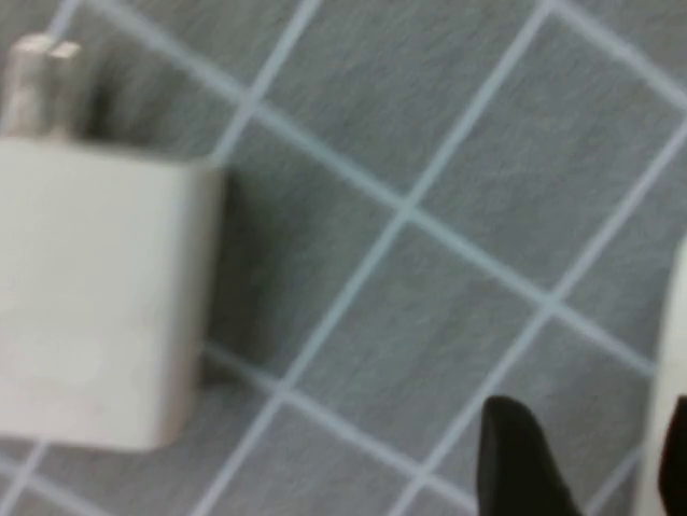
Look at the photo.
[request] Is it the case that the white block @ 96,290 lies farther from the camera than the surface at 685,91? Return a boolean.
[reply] False
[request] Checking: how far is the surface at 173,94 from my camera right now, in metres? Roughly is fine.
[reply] 0.14 m
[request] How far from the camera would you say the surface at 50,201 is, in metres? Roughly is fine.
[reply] 0.11 m
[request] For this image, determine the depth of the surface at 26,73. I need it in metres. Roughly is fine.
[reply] 0.12 m
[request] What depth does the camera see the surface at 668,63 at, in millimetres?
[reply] 136 mm
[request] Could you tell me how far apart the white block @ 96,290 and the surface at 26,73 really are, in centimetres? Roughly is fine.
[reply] 4 cm
